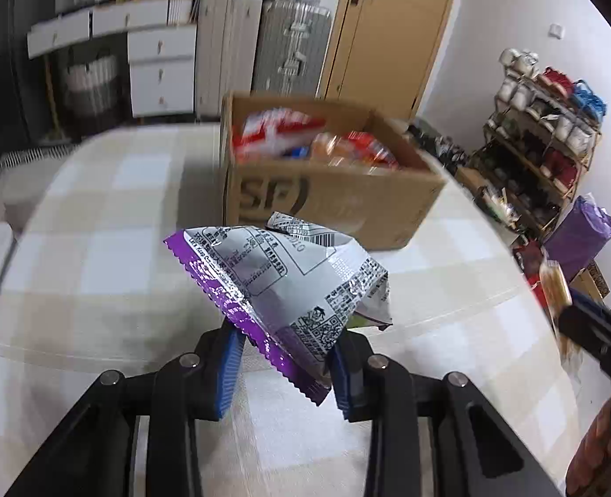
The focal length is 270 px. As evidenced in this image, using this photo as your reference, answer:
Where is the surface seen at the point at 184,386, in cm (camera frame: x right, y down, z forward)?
(-3.1, 3.7, 5.9)

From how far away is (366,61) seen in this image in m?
1.94

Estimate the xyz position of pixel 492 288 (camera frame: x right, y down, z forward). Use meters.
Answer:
(0.251, 0.054, 0.297)

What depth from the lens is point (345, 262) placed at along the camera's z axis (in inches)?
3.77

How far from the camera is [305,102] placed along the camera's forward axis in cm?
29.6

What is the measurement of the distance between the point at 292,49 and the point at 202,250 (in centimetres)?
167.0

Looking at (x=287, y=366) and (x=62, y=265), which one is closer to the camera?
(x=287, y=366)

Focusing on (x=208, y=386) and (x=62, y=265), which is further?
(x=62, y=265)

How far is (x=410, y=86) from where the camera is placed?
7.398 feet

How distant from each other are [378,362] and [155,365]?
0.16 metres

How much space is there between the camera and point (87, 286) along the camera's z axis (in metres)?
0.18

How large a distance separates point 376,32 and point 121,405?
261.7 centimetres

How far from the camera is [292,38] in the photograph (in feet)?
4.01

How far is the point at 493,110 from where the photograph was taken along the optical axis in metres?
1.76

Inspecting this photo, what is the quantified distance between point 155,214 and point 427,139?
7.866 ft

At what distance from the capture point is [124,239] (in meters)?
0.23

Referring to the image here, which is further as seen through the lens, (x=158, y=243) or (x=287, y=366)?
(x=158, y=243)

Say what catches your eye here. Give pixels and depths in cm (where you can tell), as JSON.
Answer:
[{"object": "wooden door", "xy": [388, 25], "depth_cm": 168.3}, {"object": "tabletop", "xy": [85, 245], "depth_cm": 20.6}, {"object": "cardboard box", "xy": [327, 192], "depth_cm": 19.1}, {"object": "shoe rack", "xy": [542, 135]}]
